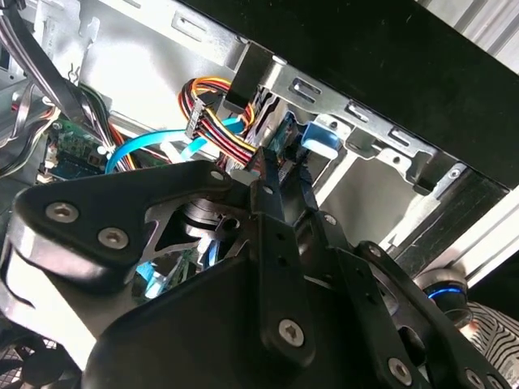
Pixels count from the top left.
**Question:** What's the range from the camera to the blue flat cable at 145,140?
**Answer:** About 18.1 centimetres.

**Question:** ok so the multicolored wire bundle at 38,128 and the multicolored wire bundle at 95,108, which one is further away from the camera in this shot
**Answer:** The multicolored wire bundle at 38,128.

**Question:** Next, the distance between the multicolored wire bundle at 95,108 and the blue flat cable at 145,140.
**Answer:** About 7.1 centimetres.

